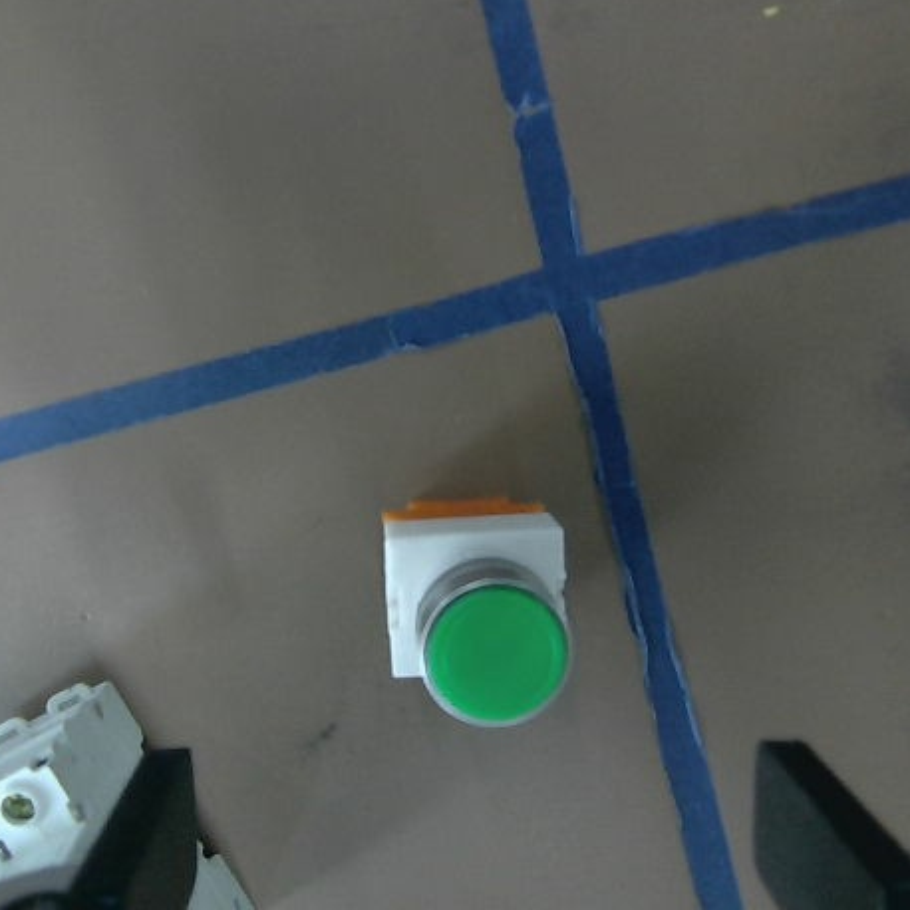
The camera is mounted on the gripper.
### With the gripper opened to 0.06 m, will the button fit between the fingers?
yes

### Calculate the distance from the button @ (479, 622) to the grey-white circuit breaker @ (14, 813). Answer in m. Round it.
0.10

